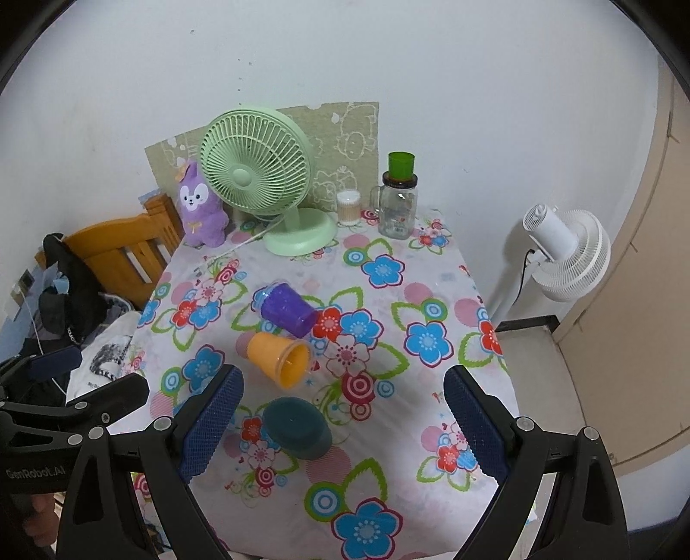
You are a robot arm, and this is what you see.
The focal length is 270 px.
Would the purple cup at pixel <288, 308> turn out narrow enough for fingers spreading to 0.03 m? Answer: No
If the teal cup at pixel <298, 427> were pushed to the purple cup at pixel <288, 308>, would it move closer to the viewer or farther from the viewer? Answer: Farther
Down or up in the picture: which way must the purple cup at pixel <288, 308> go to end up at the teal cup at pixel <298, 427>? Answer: Down
